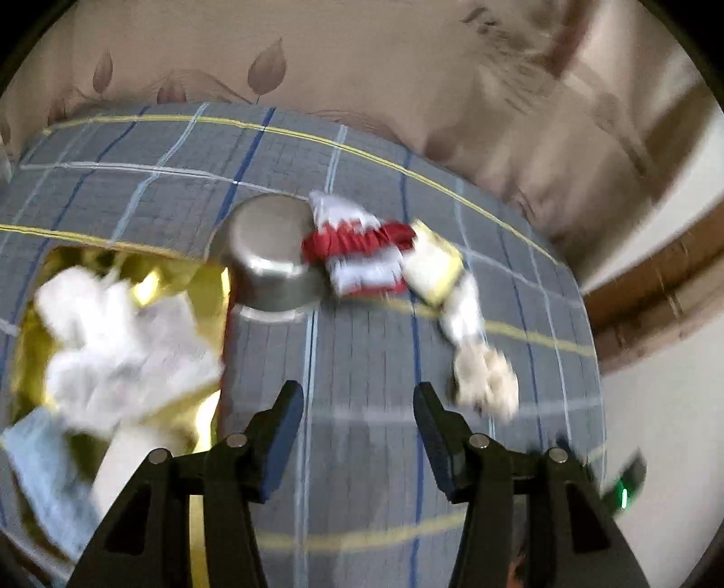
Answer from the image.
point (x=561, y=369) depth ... 37.4 cm
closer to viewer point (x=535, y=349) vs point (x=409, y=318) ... Point (x=409, y=318)
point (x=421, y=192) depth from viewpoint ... 37.3 cm
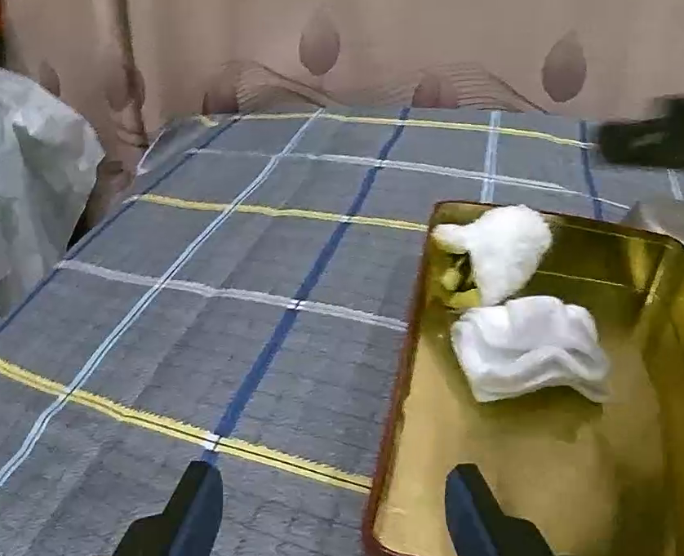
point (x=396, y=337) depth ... 29.1 cm
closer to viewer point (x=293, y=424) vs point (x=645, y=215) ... Point (x=293, y=424)
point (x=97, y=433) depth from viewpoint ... 23.7 cm
